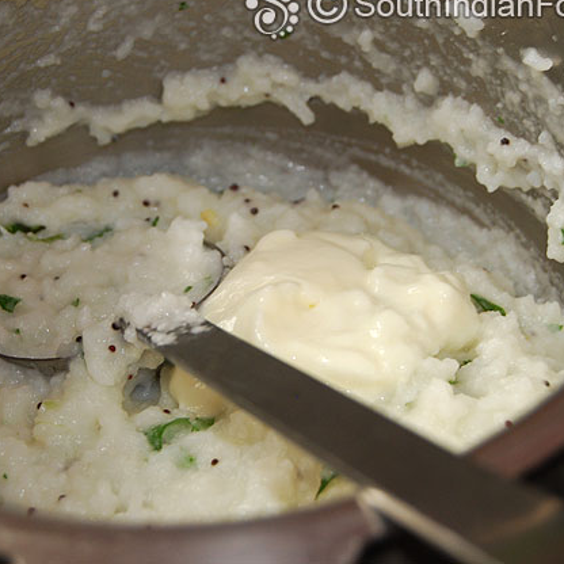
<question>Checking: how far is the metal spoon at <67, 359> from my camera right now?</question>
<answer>14.0 inches</answer>
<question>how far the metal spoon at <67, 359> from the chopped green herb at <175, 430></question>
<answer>1.3 inches</answer>
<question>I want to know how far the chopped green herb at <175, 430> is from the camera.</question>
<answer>13.5 inches</answer>
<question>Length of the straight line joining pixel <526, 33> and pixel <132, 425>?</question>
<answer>5.2 inches</answer>
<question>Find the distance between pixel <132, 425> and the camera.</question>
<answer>13.5 inches</answer>
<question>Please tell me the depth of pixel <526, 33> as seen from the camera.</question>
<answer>13.7 inches</answer>
